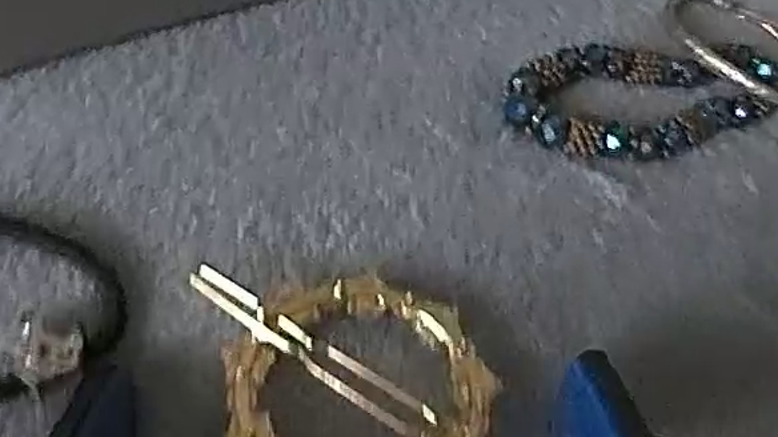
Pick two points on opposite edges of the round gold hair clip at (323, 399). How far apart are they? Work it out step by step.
Actual size ≈ 3.8 cm
Edges: (227, 394), (490, 409)
Size in pixels = sqrt((490 - 227)^2 + (409 - 394)^2) = 263 px
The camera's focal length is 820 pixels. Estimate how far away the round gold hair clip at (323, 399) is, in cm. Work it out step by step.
Depth = focal length * actual size / size in pixels = 820 * 3.8 / 263 = 11.8 cm
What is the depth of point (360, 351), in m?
0.123
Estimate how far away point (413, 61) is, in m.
0.167
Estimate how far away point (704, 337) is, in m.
0.132
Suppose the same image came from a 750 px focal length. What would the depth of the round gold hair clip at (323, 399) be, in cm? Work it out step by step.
Depth = focal length * actual size / size in pixels = 750 * 3.8 / 263 = 10.8 cm
